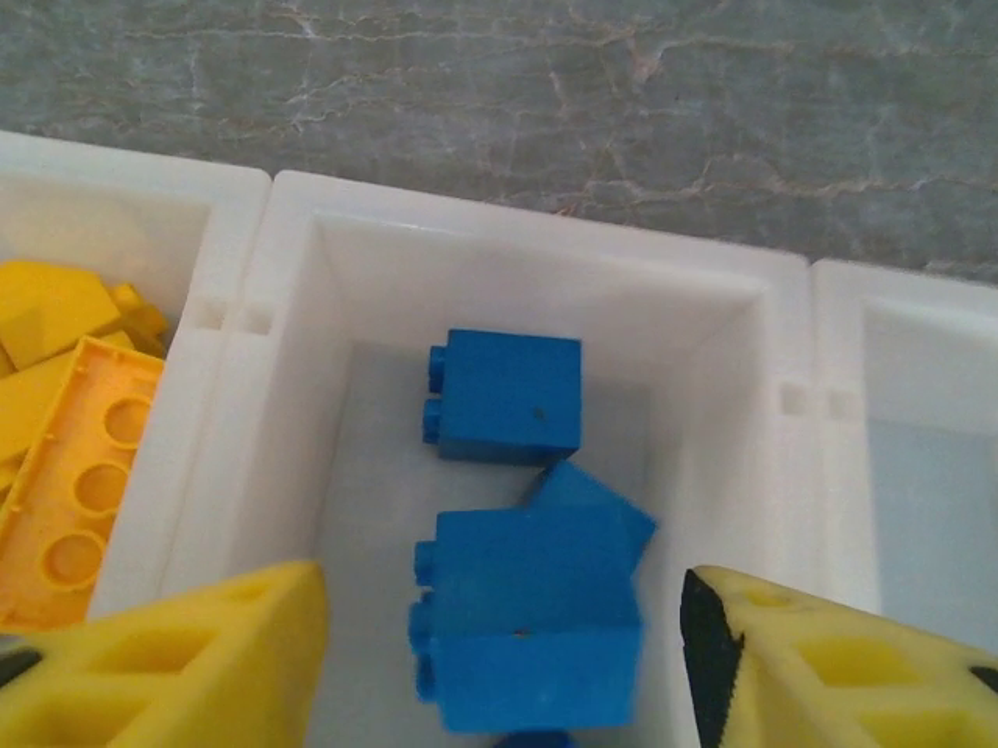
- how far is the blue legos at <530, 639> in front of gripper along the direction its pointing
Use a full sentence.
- The remaining forward travel before the fingers are even with the blue legos at <530, 639> is 11 mm.
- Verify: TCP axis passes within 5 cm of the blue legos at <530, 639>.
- yes
